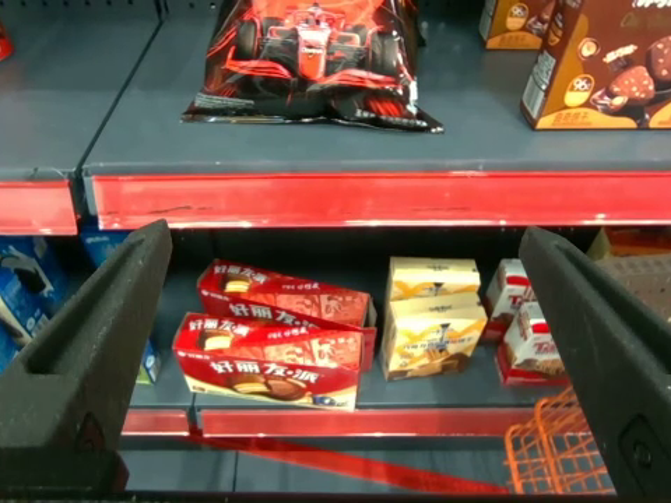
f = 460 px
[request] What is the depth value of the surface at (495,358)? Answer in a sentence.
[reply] From the viewpoint of this photo, the surface at (495,358) is 0.739 metres away.
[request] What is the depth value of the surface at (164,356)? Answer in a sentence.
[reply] From the viewpoint of this photo, the surface at (164,356) is 0.698 metres away.
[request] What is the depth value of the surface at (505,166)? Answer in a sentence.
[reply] From the viewpoint of this photo, the surface at (505,166) is 0.373 metres away.
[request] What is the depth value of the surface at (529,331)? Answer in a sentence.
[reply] From the viewpoint of this photo, the surface at (529,331) is 0.686 metres away.
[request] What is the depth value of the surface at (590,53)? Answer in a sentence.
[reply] From the viewpoint of this photo, the surface at (590,53) is 0.354 metres away.
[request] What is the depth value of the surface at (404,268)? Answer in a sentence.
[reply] From the viewpoint of this photo, the surface at (404,268) is 0.672 metres away.
